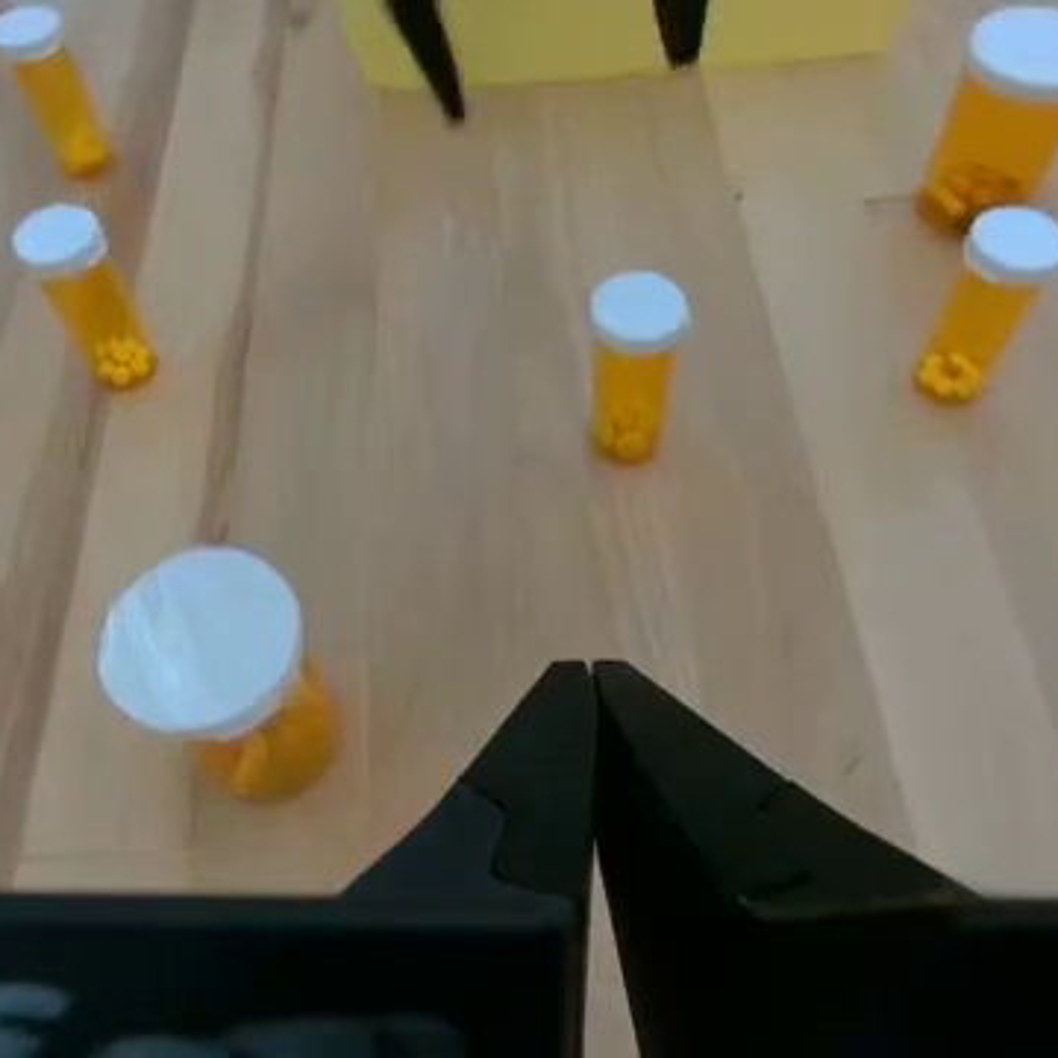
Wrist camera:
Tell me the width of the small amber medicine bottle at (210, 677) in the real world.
~3.7 cm
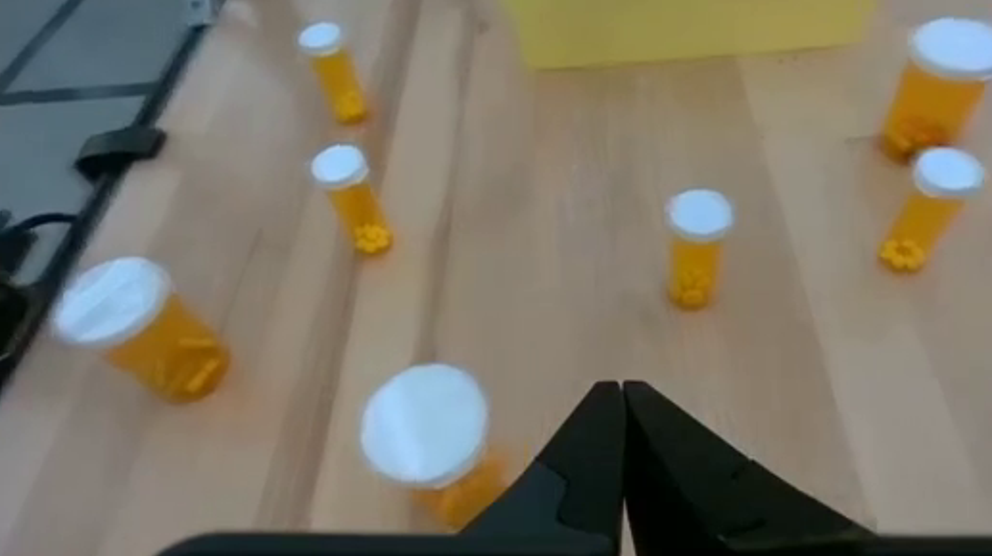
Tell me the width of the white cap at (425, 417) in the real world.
~4.5 cm
